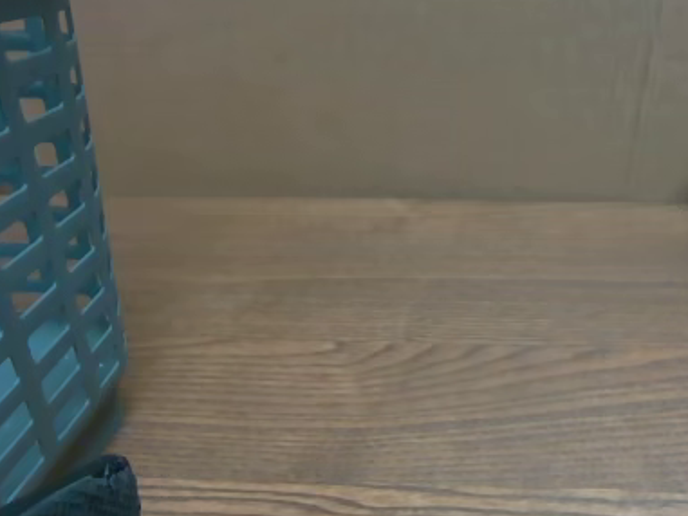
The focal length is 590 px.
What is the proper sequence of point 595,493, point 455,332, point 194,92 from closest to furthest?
point 595,493 → point 455,332 → point 194,92

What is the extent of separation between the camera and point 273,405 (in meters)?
0.362

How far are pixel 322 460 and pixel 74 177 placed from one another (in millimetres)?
185

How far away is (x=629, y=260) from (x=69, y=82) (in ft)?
1.369

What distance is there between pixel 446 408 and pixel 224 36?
1.392 ft

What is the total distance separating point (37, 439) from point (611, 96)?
0.525 metres

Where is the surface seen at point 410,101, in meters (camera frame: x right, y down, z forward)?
(0.067, -0.153, 0.580)

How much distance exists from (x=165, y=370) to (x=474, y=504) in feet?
0.725

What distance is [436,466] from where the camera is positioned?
12.03 inches

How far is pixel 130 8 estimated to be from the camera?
0.595m

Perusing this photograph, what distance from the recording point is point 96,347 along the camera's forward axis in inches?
12.39

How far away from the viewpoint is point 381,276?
0.483 meters

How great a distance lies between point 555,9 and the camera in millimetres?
515

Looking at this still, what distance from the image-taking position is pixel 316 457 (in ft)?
1.053

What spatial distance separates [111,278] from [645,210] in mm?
483

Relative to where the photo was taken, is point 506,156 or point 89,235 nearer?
point 89,235

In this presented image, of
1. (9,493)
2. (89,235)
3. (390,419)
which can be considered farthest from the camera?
(390,419)

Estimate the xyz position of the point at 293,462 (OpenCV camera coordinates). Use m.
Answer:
(-0.026, 0.110, 0.319)

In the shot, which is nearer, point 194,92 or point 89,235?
point 89,235

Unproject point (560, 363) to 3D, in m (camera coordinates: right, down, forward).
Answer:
(0.142, 0.069, 0.367)

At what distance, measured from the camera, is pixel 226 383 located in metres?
0.384

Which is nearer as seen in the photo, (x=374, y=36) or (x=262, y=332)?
(x=262, y=332)

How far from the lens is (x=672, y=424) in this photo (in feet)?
1.014
